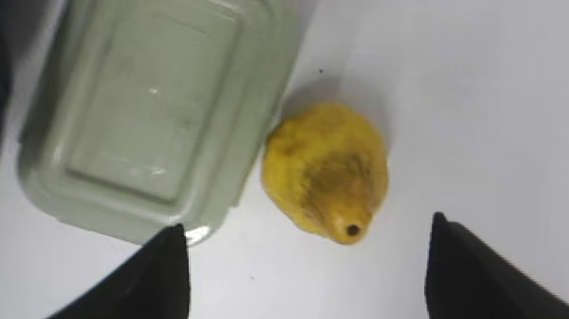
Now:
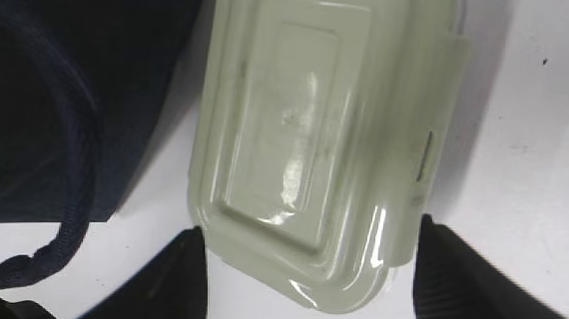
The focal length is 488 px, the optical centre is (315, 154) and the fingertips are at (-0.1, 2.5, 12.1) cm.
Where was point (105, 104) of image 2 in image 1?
out of view
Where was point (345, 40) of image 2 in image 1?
[213, 40]
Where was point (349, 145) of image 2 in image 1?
[210, 120]
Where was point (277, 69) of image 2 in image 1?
[146, 53]
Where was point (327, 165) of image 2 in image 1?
[188, 135]
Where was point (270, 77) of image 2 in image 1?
[137, 58]
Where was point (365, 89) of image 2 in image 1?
[227, 81]
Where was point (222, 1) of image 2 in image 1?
out of view
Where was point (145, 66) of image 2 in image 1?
out of view
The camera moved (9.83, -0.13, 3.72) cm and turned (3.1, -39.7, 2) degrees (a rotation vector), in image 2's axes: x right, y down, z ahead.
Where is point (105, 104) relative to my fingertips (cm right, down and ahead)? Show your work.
Same point in image 1: out of view, so can't triangulate
Estimated depth ≈ 25.0 cm
Right of the camera = (x - centre x) * depth / focal length = (105 - 315) * 25.0 / 488 = -10.8 cm
Down from the camera = (y - centre y) * depth / focal length = (104 - 154) * 25.0 / 488 = -2.6 cm
From the fingertips = (right, down, depth) - fingertips = (-10.8, -2.6, 25.0) - (-0.1, 2.5, 12.1) = (-10.7, -5.1, 12.9) cm
If I closed now, would that point be between the fingertips? no
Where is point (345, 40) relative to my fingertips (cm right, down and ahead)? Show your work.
Same point in image 1: (213, 40)
Lens distortion: small
Without the rotation = (213, 40) rotated by (-3.1, 39.7, -2) degrees = (568, 56)
Disparity in x = 568 - 345 = 223 px
Pixels from centre = 568 - 315 = 253 px
Depth = (focal length * move right - pixels from centre * move ahead) / disparity = (488 * 9.83 - 253 * 3.72) / 223 = (4797.04 - 941.16) / 223 = 3855.88 / 223 = 17.3 cm
Right of the camera = (x - centre x) * depth / focal length = (345 - 315) * 17.3 / 488 = 1.1 cm
Down from the camera = (y - centre y) * depth / focal length = (40 - 154) * 17.3 / 488 = -4.0 cm
From the fingertips = (right, down, depth) - fingertips = (1.1, -4.0, 17.3) - (-0.1, 2.5, 12.1) = (1.2, -6.5, 5.2) cm
If I closed now, would that point be between the fingertips? no
